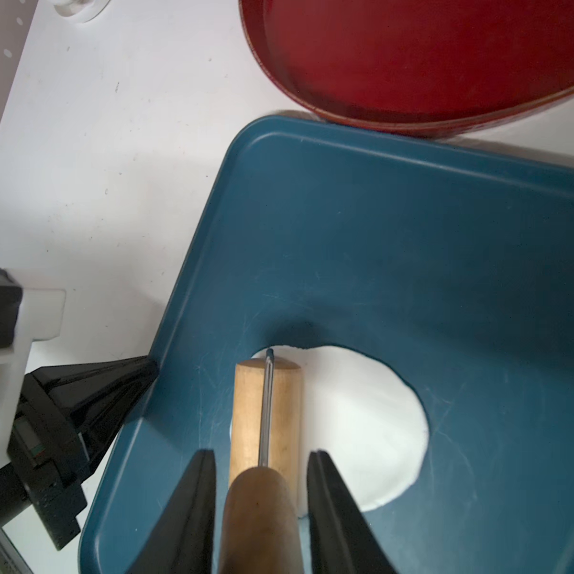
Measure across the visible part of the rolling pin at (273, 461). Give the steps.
Physical size ≈ 3.6 cm
Endpoints: (230, 461), (298, 461)
Apparent size = 298 - 230 = 68 px
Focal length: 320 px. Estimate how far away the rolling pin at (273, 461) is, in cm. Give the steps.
Depth = focal length * physical size / apparent size = 320 * 3.6 / 68 = 16.9 cm
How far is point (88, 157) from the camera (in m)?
0.35
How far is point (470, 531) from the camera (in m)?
0.16
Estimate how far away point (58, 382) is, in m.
0.21
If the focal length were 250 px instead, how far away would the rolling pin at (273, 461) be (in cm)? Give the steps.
Depth = focal length * physical size / apparent size = 250 * 3.6 / 68 = 13.2 cm
